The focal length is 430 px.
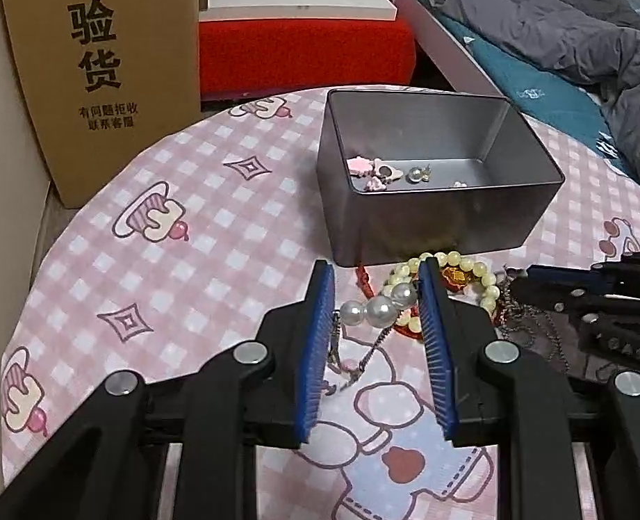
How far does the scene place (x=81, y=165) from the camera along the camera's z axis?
0.991 meters

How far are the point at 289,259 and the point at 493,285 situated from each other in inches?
4.99

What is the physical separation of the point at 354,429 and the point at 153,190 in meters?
0.201

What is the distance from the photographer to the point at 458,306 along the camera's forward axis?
98mm

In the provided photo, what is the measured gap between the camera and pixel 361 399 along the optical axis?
221 mm

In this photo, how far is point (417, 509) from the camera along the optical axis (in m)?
0.187

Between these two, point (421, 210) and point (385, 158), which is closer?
point (421, 210)

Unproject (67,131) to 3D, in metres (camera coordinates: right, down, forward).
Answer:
(-0.637, -0.275, 0.896)

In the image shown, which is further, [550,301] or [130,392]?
[550,301]

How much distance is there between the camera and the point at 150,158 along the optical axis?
300 millimetres

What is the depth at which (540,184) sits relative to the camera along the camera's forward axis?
9.11 inches

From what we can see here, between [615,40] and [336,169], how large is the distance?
3.663ft

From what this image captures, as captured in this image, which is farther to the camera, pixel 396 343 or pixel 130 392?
pixel 396 343

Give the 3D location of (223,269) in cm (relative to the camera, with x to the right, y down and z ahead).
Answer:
(-5.8, 0.7, 25.7)

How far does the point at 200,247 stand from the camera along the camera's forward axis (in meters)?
0.264

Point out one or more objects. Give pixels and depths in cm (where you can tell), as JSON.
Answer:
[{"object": "pearl necklace", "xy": [377, 311]}, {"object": "pink checked cloth", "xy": [207, 265], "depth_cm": 25.7}, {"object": "grey metal box", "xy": [429, 181]}, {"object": "bed", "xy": [568, 63], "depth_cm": 97.7}, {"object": "cardboard box", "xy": [103, 35], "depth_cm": 72.9}, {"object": "red bench", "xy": [304, 49], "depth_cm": 123.8}]

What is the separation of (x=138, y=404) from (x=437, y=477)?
0.575 feet

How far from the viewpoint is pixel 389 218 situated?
0.765ft
